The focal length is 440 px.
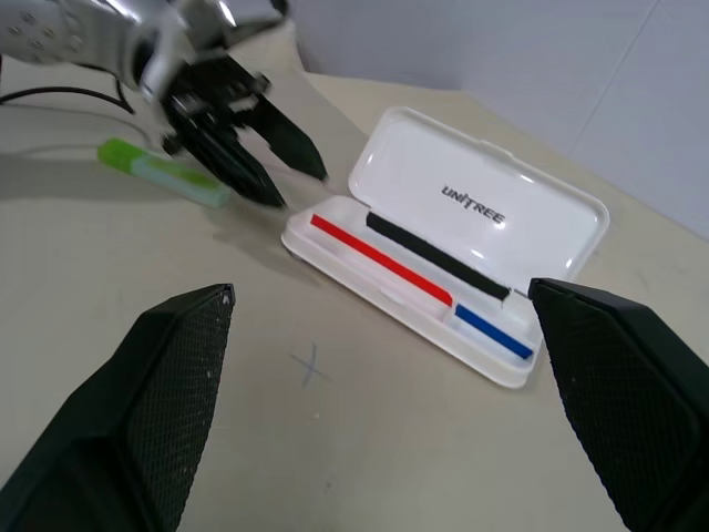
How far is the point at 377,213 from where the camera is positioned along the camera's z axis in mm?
400

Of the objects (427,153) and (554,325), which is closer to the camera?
(554,325)

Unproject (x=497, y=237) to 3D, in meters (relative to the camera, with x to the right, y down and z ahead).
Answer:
(0.128, -0.024, 0.372)

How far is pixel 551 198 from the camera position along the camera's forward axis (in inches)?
14.09

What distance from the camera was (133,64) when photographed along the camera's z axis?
0.276 meters

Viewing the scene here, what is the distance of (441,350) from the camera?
11.45 inches

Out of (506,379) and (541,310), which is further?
(506,379)

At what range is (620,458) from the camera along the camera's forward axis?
69 mm

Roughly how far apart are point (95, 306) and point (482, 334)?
0.831 feet

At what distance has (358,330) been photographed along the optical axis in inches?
11.28

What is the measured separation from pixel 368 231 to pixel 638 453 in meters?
0.326

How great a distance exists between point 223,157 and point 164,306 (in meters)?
0.218

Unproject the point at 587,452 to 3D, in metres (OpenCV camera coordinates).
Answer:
(0.043, 0.034, 0.078)

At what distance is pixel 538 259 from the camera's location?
361 millimetres

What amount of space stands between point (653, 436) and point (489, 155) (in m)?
0.341

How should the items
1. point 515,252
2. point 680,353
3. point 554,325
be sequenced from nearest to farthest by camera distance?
point 680,353 → point 554,325 → point 515,252

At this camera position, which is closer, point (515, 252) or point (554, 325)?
point (554, 325)

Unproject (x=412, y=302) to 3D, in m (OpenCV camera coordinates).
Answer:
(0.047, 0.026, 0.323)

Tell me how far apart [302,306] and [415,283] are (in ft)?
0.318

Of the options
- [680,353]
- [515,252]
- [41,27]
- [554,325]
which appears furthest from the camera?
[515,252]

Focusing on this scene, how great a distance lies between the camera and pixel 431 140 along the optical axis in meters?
0.387

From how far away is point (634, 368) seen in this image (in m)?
0.066

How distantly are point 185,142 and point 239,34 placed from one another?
3.02 inches
